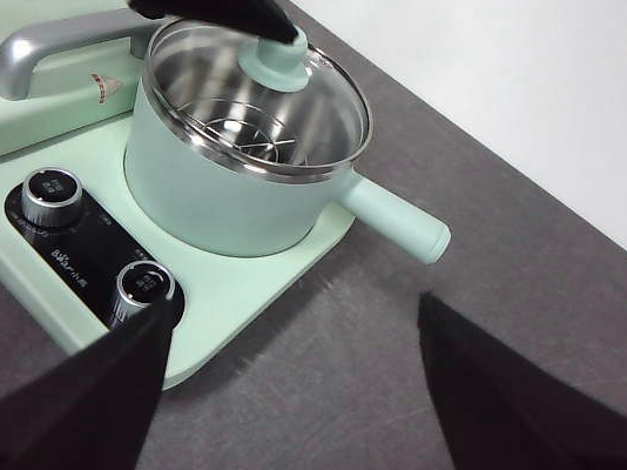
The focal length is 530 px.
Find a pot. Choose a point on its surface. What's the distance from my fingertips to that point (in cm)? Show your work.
Where the fingertips would meet: pixel (299, 313), depth ≈ 12.3 cm
Pot: pixel (213, 111), depth ≈ 40.4 cm
Forward = object depth − fingertip depth = 40.4 − 12.3 = 28.1 cm
Right of the fingertips ≈ -6.4 cm
Down from the fingertips ≈ -8.7 cm
Total distance = √(forward² + right² + down²) = √(28.1² + (-6.4)² + (-8.7)²) = 30.1 cm
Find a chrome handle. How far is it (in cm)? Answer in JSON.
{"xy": [28, 46], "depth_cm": 32.4}
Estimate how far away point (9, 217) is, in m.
0.32
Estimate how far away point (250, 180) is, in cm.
31.0
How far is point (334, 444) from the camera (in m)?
0.36
